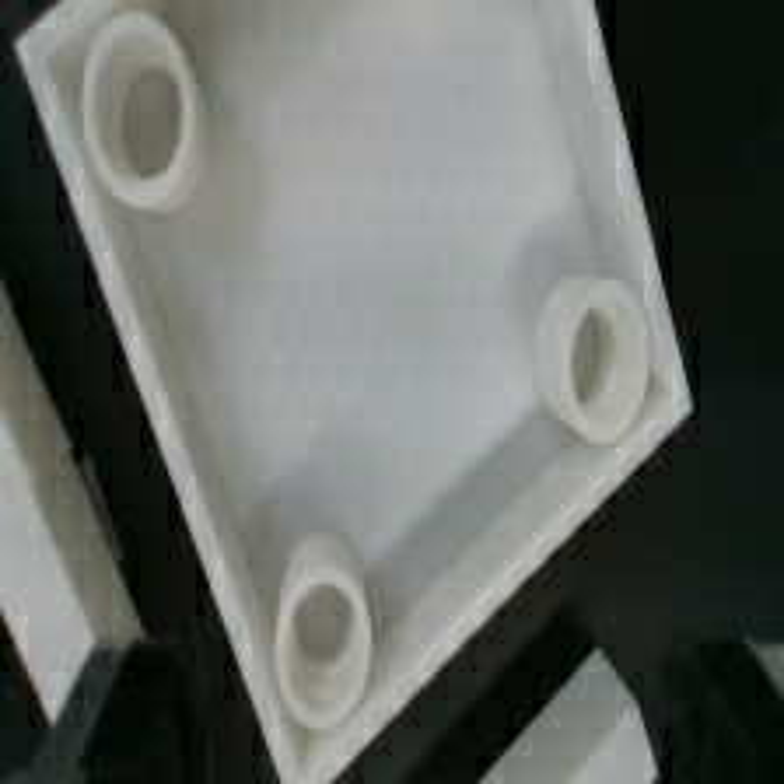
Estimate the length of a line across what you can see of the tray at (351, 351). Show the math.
Real size: about 17.2 cm
Edge pixels: (149, 408), (645, 227)
Apparent size = sqrt((645 - 149)^2 + (408 - 227)^2) = 528 px
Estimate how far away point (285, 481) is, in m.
0.21
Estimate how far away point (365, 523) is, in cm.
21.7
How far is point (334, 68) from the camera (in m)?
0.20
